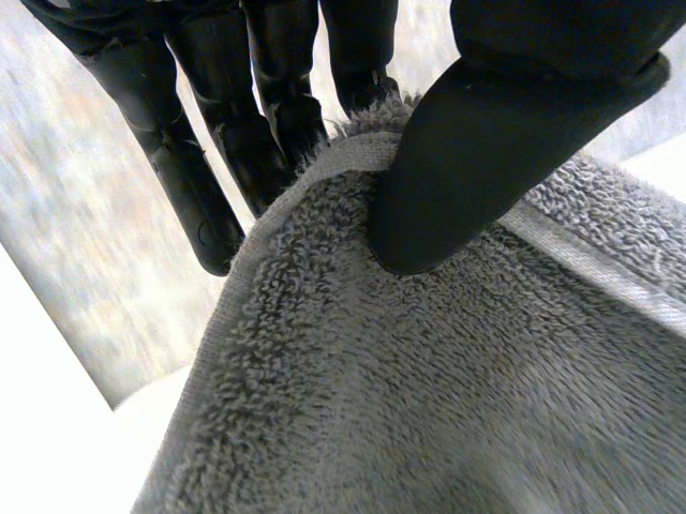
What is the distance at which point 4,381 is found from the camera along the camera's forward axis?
47.5 cm

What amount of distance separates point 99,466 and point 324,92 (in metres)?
0.573

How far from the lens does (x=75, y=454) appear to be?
0.526 m

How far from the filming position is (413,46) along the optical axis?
0.630 meters

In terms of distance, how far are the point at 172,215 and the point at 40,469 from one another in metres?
0.346

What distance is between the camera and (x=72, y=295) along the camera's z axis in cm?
61.2

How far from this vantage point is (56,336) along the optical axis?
0.594 m

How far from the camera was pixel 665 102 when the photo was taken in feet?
2.389

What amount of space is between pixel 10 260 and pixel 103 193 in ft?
0.500

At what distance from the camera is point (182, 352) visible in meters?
0.660

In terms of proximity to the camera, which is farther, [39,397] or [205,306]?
[205,306]

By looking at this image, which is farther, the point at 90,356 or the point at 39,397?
the point at 90,356

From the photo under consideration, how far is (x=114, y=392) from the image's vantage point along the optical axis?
65.0 centimetres

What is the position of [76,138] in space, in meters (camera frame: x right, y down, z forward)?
(-0.366, -0.167, 0.571)

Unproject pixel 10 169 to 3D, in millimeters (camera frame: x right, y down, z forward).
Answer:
(-452, -123, 564)

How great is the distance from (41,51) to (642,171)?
2.938ft

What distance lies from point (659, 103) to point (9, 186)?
1.034 meters

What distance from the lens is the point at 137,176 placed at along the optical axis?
595 millimetres

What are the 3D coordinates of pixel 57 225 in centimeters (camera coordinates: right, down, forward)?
(-40.5, -5.0, 58.9)

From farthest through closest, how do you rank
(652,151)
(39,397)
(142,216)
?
(652,151) → (142,216) → (39,397)

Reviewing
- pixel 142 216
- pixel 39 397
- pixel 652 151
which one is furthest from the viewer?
pixel 652 151

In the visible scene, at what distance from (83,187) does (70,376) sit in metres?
0.265
